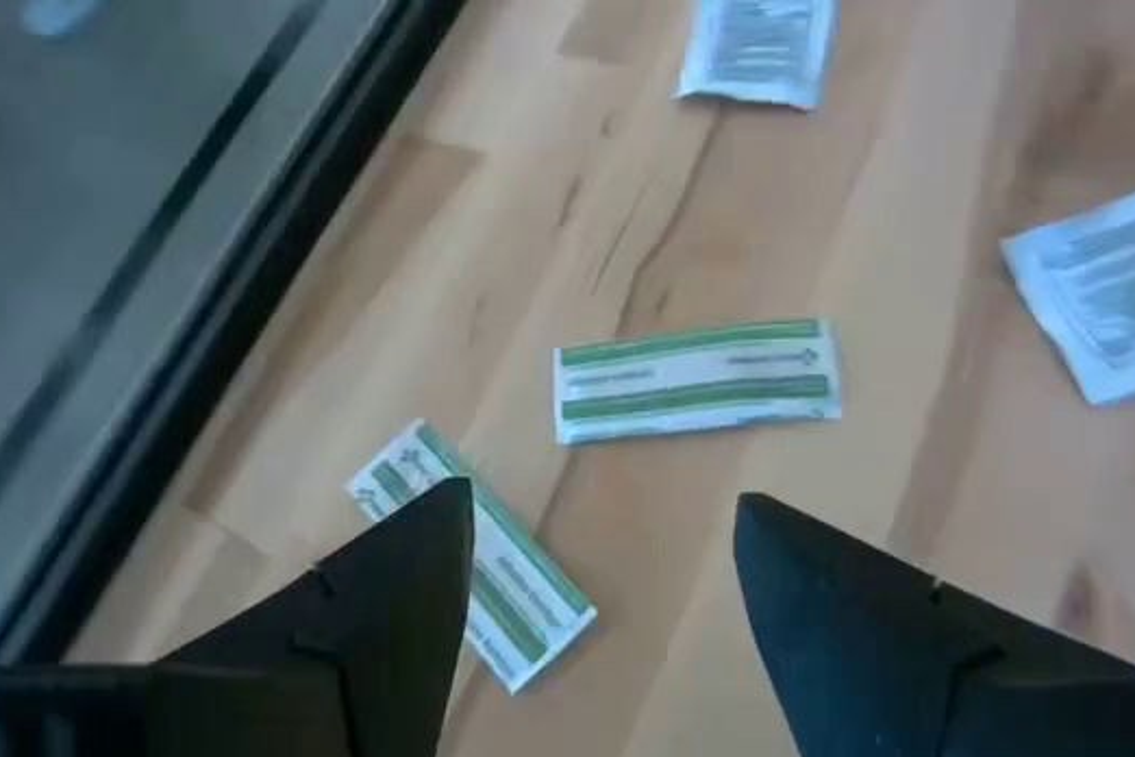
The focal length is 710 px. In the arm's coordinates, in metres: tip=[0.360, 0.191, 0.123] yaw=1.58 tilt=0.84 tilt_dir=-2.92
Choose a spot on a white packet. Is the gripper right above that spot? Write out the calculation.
White packet: pixel (1116, 268)
Spot straight below the gripper: (658, 628)
Offset right in the image ≈ 0.145 m
Offset up in the image ≈ 0.095 m
Image right, in the arm's axes = (cos(yaw), sin(yaw)) = (cos(1.58), sin(1.58)) = (-0.009, 1.000)
Image up, in the arm's axes = (-sin(yaw), cos(yaw)) = (-1.000, -0.009)
Move = offset right · image right + offset up · image up = 0.145 · (-0.009, 1.000) + 0.095 · (-1.000, -0.009) = (-0.096, 0.144) m
New position = tip + move = (0.360, 0.191) + (-0.096, 0.144) = (0.264, 0.335) m
Distance to move = √((-0.096)² + 0.144²) = 0.173 m
Lined up (within 0.02 m)? 0.173 ≥ 0.02, so no
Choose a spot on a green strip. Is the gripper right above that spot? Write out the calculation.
Green strip: pixel (781, 329)
Spot straight below the gripper: (658, 628)
Offset right in the image ≈ 0.047 m
Offset up in the image ≈ 0.089 m
Image right, in the arm's axes = (cos(yaw), sin(yaw)) = (cos(1.58), sin(1.58)) = (-0.009, 1.000)
Image up, in the arm's axes = (-sin(yaw), cos(yaw)) = (-1.000, -0.009)
Move = offset right · image right + offset up · image up = 0.047 · (-0.009, 1.000) + 0.089 · (-1.000, -0.009) = (-0.089, 0.046) m
New position = tip + move = (0.360, 0.191) + (-0.089, 0.046) = (0.271, 0.237) m
Distance to move = √((-0.089)² + 0.046²) = 0.100 m
Lined up (within 0.02 m)? 0.100 ≥ 0.02, so no
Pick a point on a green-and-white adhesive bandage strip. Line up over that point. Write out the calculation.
Green-and-white adhesive bandage strip: pixel (742, 373)
Spot straight below the gripper: (658, 628)
Offset right in the image ≈ 0.034 m
Offset up in the image ≈ 0.075 m
Image right, in the arm's axes = (cos(yaw), sin(yaw)) = (cos(1.58), sin(1.58)) = (-0.009, 1.000)
Image up, in the arm's axes = (-sin(yaw), cos(yaw)) = (-1.000, -0.009)
Move = offset right · image right + offset up · image up = 0.034 · (-0.009, 1.000) + 0.075 · (-1.000, -0.009) = (-0.075, 0.033) m
New position = tip + move = (0.360, 0.191) + (-0.075, 0.033) = (0.285, 0.224) m
Distance to move = √((-0.075)² + 0.033²) = 0.082 m
Lined up before moving (within 0.02 m)? 0.082 ≥ 0.02, so no
